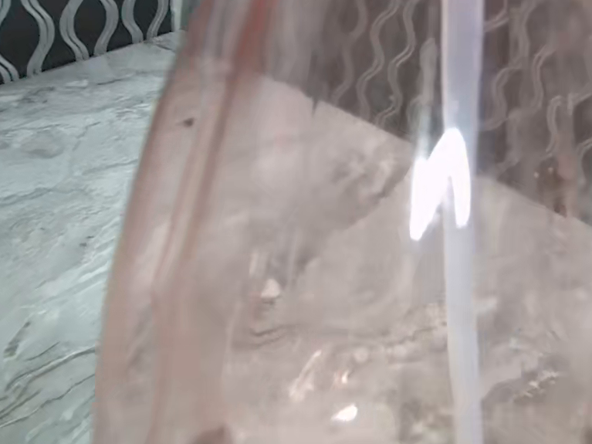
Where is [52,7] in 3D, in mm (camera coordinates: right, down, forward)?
(-217, -189, 527)

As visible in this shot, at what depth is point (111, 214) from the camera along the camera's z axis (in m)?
0.42

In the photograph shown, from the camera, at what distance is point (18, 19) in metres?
0.50

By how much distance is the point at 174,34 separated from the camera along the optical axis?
0.66 meters

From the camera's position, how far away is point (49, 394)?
0.32m

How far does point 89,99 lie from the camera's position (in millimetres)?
520

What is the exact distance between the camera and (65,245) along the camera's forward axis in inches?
15.39

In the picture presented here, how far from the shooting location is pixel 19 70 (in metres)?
0.53

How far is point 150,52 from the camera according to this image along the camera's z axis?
0.61m

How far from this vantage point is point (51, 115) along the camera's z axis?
19.44 inches
